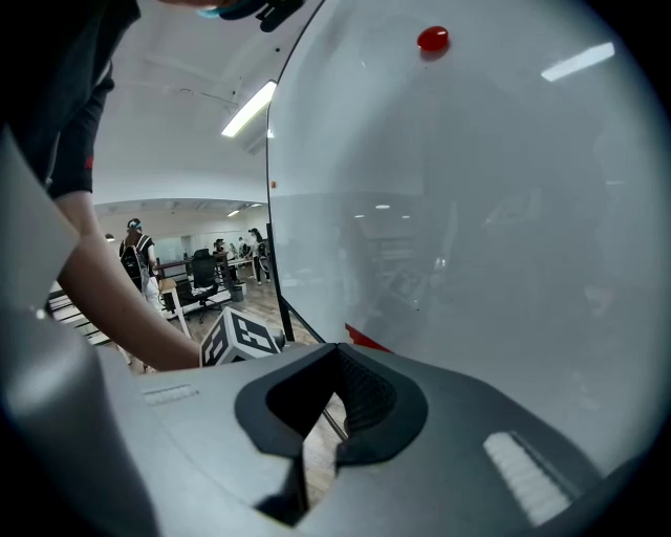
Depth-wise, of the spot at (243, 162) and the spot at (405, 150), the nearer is the spot at (405, 150).
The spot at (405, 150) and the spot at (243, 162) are 425.9 cm apart.
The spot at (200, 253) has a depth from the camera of 237.2 cm.
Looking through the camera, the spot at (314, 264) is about 31.2 cm away.
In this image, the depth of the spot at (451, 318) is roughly 10.7 cm.
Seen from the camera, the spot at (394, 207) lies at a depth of 13.7 cm.
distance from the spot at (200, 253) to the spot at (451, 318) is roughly 346.1 cm
